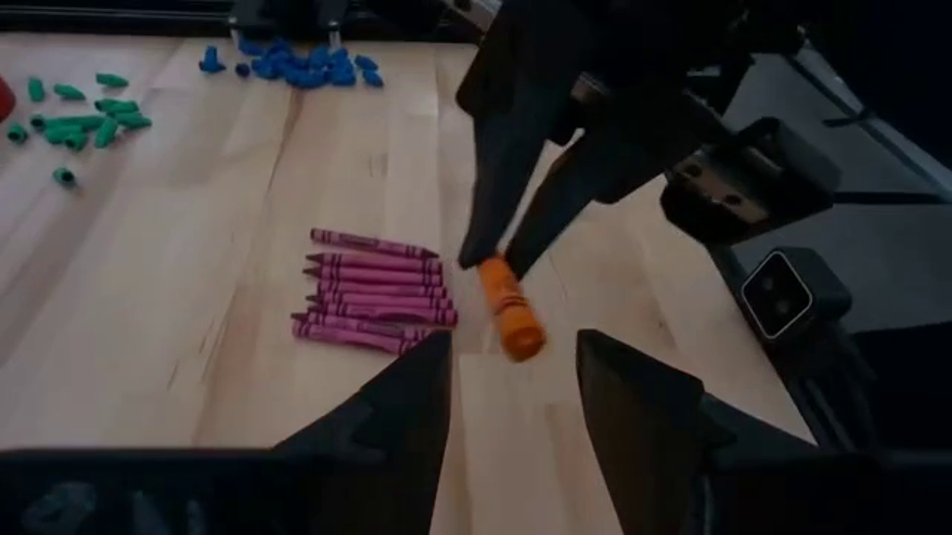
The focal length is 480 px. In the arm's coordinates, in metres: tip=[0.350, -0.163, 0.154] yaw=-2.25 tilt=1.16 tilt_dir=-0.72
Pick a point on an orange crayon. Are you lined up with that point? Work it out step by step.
Orange crayon: pixel (510, 306)
Where the gripper would land if lowered straight down: (523, 355)
Offset right in the picture ≈ -0.004 m
Offset up in the picture ≈ 0.000 m
Picture right, in the arm's axes = (cos(yaw), sin(yaw)) = (cos(-2.25), sin(-2.25)) = (-0.628, -0.778)
Picture up, in the arm's axes = (-sin(yaw), cos(yaw)) = (0.778, -0.628)
Move = offset right × picture right + offset up × picture up = -0.004 × (-0.628, -0.778) + 0.000 × (0.778, -0.628) = (0.003, 0.003) m
Target = tip + move = (0.350, -0.163) + (0.003, 0.003) = (0.353, -0.160) m
Length of the move = √(0.003² + 0.003²) = 0.004 m
Lined up (within 0.02 m)? 0.004 < 0.02, so yes
